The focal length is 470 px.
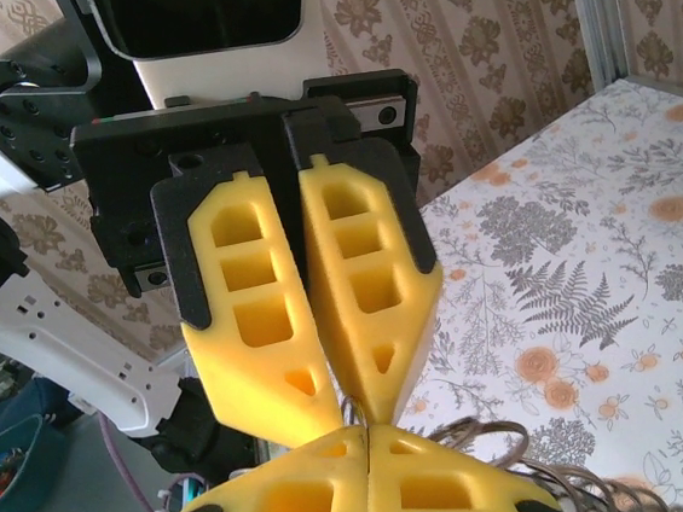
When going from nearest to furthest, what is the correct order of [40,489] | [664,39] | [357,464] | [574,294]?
1. [357,464]
2. [574,294]
3. [664,39]
4. [40,489]

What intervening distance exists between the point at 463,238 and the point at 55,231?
0.599m

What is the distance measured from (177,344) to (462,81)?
665mm

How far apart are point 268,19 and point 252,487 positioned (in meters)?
0.097

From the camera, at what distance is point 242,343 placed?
0.304ft

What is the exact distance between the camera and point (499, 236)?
2.046 feet

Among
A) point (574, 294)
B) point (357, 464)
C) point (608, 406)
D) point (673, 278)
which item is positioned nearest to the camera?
point (357, 464)

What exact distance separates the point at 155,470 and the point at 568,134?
77.3 cm

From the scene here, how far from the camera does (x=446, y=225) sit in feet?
2.288

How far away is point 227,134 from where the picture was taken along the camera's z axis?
0.125 meters

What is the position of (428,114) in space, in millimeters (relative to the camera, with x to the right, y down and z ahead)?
(139, -226, 753)

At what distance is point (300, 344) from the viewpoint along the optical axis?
94mm

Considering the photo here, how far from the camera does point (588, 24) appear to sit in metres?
0.724

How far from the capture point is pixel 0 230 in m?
0.401

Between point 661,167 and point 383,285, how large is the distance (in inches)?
23.67

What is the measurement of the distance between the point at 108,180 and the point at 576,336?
46.6 centimetres

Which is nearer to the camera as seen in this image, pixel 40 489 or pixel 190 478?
pixel 190 478

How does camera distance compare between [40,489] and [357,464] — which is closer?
[357,464]

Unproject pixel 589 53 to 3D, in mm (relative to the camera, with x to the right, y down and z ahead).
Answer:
(403, -329, 753)

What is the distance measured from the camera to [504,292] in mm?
554

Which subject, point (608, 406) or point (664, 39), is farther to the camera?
point (664, 39)

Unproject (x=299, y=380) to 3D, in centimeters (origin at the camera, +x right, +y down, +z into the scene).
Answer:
(-0.8, 2.4, 9.2)

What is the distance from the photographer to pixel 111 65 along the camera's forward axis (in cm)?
19.7
